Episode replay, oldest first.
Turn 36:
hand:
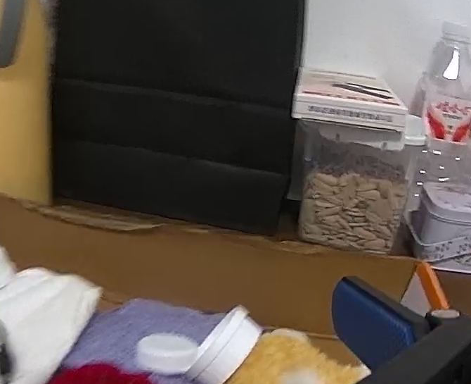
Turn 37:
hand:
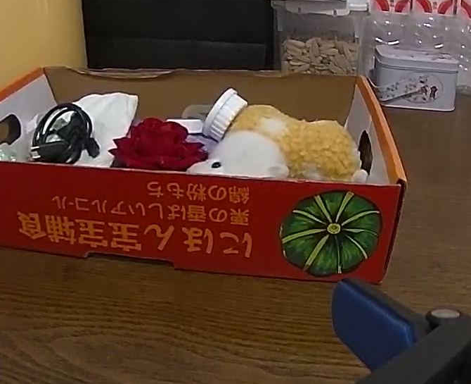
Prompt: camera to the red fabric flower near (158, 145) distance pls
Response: The z-distance from the camera to the red fabric flower near (158, 145) is 0.346 m.

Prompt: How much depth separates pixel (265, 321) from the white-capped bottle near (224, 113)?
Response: The difference in camera distance, the white-capped bottle near (224, 113) minus pixel (265, 321), is 0.091 m.

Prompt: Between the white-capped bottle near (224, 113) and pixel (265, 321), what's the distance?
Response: Measured in 3D, the distance from the white-capped bottle near (224, 113) to pixel (265, 321) is 0.161 m.

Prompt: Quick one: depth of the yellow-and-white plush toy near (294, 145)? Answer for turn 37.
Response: Seen from the camera, the yellow-and-white plush toy near (294, 145) lies at a depth of 0.366 m.

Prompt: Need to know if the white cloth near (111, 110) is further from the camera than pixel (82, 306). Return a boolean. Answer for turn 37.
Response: true

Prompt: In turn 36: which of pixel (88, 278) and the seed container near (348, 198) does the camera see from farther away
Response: Of the two, pixel (88, 278) and the seed container near (348, 198), the farther is the seed container near (348, 198).

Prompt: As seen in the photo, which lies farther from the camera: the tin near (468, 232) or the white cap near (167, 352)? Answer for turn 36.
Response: Looking at the tin near (468, 232) and the white cap near (167, 352), the one further back is the tin.

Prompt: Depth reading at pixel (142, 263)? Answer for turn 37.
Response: Looking through the camera, pixel (142, 263) is about 0.335 m away.

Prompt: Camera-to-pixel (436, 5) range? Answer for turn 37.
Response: The scene depth at pixel (436, 5) is 0.637 m.

